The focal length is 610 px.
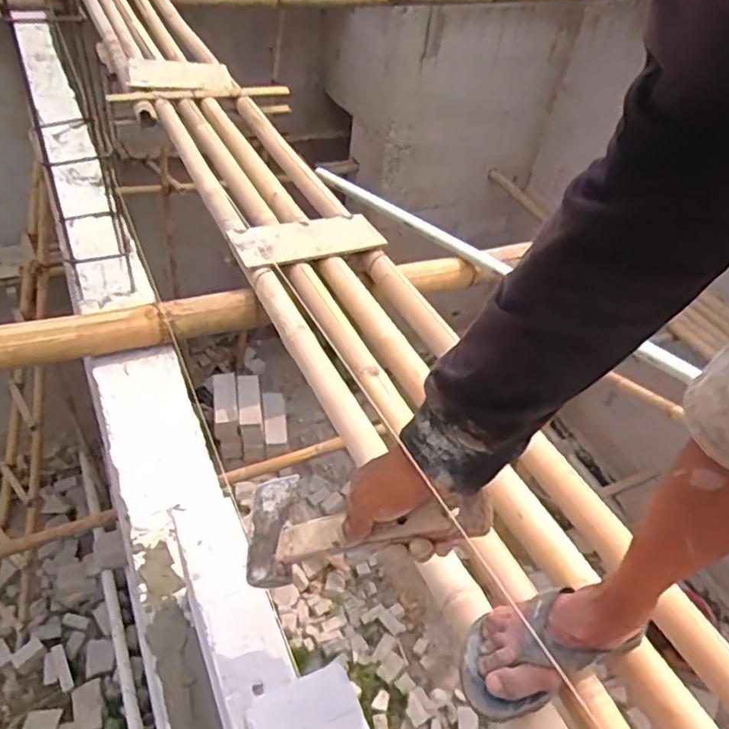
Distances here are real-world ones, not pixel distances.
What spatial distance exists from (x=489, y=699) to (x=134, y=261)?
43.41 inches

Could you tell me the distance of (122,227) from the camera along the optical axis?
1327 millimetres

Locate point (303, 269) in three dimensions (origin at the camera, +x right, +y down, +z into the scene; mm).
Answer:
(-130, -202, 1295)

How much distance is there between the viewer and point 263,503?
0.58 m

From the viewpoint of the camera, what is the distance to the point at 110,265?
4.540ft

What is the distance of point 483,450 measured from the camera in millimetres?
433

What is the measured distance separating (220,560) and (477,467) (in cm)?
38.0

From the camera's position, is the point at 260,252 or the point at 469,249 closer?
the point at 260,252

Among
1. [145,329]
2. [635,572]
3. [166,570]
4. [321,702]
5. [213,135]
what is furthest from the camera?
[213,135]

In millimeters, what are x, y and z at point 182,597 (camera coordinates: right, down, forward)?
(-259, 330, 863)

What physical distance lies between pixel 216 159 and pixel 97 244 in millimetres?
391

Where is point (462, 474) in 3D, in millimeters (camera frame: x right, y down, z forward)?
(71, 80, 452)

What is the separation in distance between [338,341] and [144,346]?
396 millimetres

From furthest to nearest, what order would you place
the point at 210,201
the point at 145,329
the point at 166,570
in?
the point at 210,201 → the point at 145,329 → the point at 166,570

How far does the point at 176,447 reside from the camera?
1069 millimetres

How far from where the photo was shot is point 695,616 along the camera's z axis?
760 mm

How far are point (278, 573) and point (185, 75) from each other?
1.84 metres

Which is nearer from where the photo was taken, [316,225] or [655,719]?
[655,719]

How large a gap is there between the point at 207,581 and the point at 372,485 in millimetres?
306

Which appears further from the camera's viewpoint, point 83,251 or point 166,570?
point 83,251

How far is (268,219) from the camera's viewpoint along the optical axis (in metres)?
1.49

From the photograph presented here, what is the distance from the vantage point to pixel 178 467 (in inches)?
40.65

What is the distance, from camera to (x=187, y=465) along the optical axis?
1038mm
